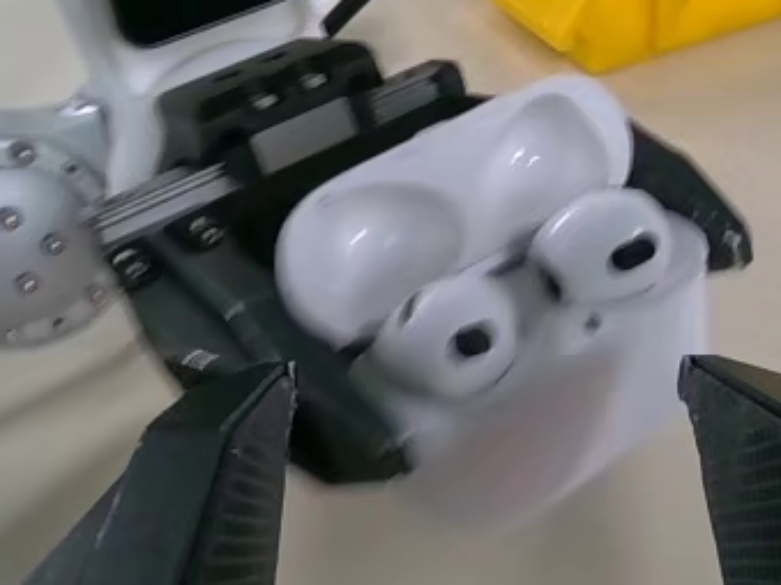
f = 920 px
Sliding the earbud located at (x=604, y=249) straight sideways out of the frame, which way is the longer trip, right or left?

Left

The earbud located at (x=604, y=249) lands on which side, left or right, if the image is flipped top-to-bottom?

Right

